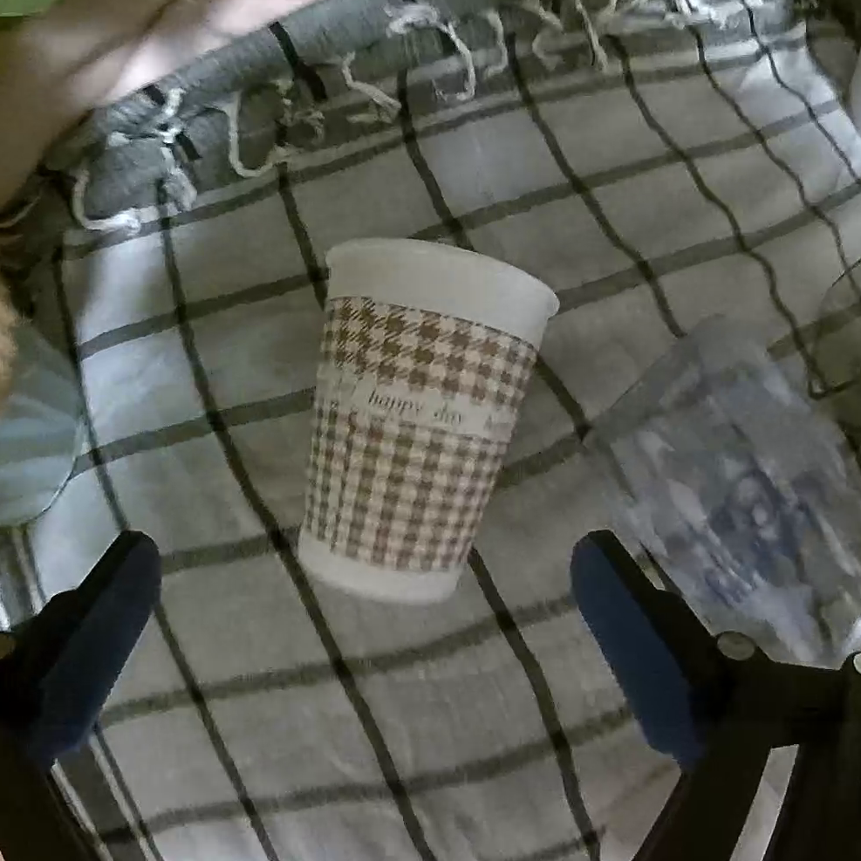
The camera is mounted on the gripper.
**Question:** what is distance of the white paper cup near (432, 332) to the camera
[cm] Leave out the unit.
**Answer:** 13.2

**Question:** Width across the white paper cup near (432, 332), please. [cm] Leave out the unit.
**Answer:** 5.5

